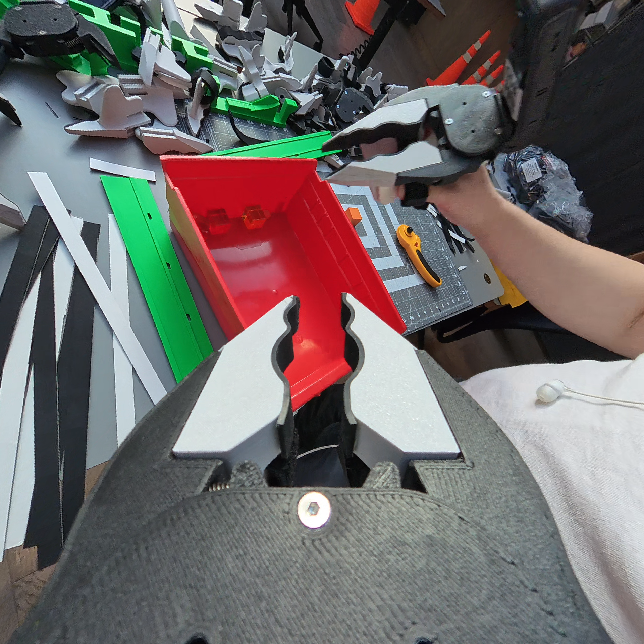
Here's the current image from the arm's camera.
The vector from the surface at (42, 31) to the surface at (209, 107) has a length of 7.4 in.
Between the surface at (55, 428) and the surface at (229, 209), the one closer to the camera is the surface at (55, 428).
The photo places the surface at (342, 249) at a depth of 15.9 in.
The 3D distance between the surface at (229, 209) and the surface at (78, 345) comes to 9.5 in.
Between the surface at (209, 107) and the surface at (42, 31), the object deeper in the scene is the surface at (209, 107).
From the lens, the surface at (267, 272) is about 16.0 in away.
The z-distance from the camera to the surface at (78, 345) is 10.6 in.
